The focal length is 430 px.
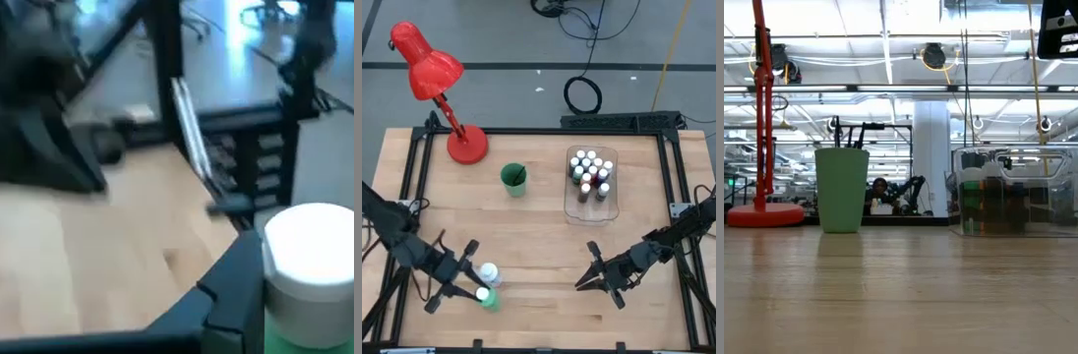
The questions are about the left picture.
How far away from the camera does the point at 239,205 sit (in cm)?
54.4

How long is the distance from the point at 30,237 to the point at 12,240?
0.017 m

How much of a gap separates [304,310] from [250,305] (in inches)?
0.91

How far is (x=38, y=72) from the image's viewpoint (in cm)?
36.6

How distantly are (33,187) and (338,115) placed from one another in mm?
2726

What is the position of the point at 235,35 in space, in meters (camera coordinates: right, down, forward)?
(0.615, -1.474, 4.467)

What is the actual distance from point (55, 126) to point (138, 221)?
0.671ft

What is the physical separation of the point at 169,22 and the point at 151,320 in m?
0.405

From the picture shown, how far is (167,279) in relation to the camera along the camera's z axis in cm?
45.7

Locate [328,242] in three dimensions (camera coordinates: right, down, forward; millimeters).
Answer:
(32, 14, 89)

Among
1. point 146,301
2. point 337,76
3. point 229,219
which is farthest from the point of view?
point 337,76

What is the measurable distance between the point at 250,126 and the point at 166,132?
5.76 inches

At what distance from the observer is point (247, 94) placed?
3050 mm

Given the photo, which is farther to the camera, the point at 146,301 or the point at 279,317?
the point at 146,301

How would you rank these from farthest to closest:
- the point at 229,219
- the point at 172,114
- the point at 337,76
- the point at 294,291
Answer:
the point at 337,76
the point at 172,114
the point at 229,219
the point at 294,291

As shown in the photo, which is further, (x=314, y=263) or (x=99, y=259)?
(x=99, y=259)

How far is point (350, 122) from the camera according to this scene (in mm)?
2674

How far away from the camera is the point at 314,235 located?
0.300 feet

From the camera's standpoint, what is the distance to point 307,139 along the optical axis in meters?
2.493

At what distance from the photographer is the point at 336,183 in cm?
207.0

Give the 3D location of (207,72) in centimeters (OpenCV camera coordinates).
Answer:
(25.4, -82.9, 347.0)

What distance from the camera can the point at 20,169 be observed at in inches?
13.64

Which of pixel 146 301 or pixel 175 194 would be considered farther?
pixel 175 194
